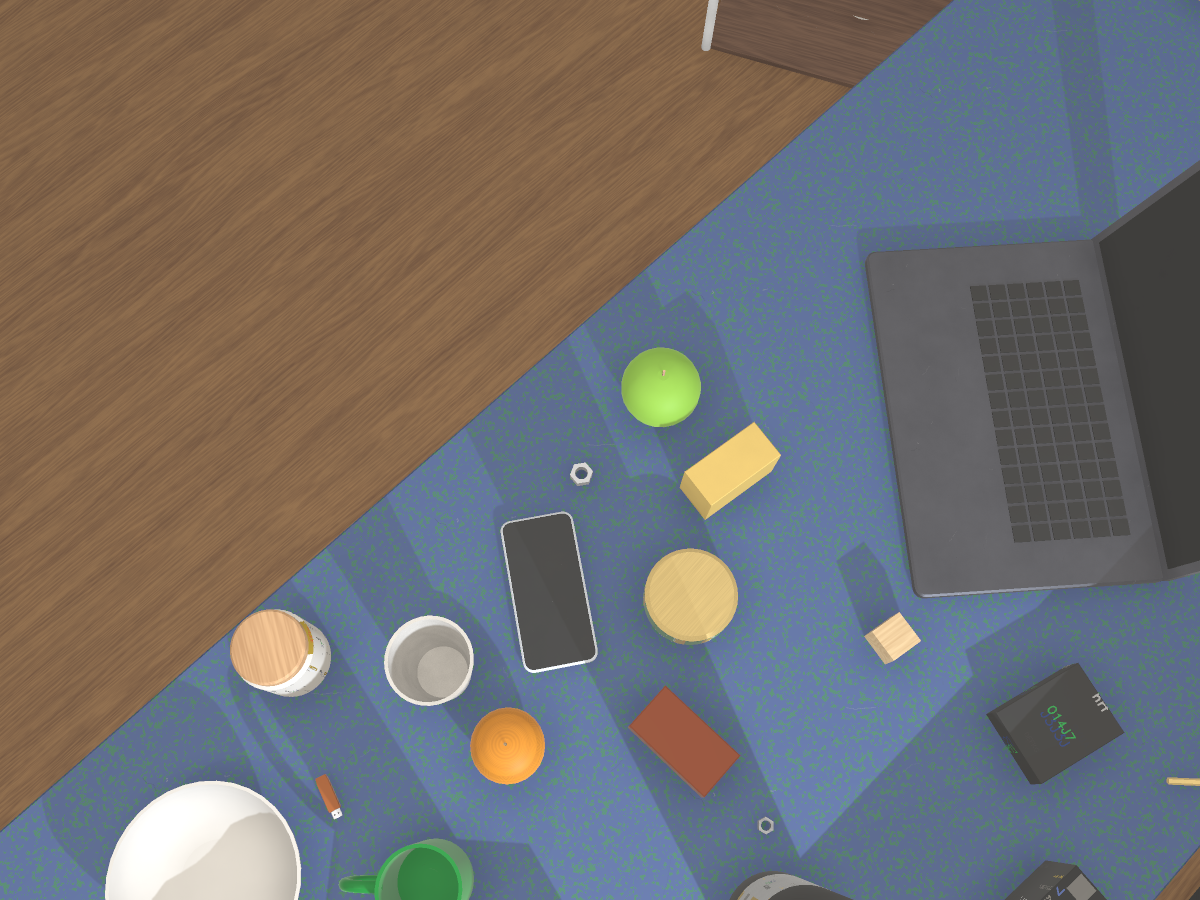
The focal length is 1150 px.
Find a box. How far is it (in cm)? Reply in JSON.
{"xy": [1055, 724], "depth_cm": 102.5}
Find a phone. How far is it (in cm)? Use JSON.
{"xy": [548, 592], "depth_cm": 107.2}
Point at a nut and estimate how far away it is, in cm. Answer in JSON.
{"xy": [581, 467], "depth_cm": 110.7}
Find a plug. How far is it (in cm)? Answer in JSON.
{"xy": [329, 796], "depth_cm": 101.9}
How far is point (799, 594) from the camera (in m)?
1.08
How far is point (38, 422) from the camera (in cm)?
190.5
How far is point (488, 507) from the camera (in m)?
1.10
